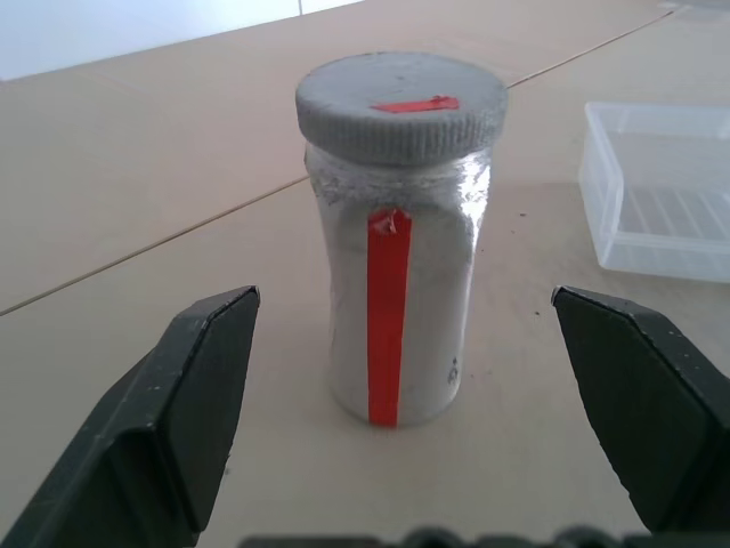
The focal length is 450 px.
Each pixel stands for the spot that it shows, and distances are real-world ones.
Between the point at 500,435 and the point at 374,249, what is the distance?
83 millimetres

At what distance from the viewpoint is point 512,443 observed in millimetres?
146

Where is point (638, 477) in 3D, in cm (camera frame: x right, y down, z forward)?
(4.5, 3.3, 7.3)

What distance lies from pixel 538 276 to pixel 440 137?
134mm

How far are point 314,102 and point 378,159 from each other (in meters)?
0.02

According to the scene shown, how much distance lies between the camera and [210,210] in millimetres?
266

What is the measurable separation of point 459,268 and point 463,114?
42mm

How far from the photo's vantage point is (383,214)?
0.339ft

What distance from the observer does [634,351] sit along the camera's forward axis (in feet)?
0.24

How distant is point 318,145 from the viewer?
10.2 centimetres

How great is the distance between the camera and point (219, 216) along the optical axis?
263 mm

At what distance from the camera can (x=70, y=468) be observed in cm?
5.6

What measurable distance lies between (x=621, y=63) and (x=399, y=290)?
47.6cm

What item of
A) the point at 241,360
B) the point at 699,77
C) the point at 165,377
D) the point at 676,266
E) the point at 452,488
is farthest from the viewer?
the point at 699,77

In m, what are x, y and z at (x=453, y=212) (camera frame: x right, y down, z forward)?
(0.021, -0.015, 0.108)

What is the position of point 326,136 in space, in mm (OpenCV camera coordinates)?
(-9, -31, 98)

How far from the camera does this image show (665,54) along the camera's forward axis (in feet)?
1.56

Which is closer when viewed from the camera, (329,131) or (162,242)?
(329,131)

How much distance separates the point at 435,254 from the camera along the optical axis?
0.11 metres

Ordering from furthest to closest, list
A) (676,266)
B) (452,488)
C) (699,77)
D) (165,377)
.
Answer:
(699,77)
(676,266)
(452,488)
(165,377)

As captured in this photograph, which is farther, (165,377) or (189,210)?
(189,210)
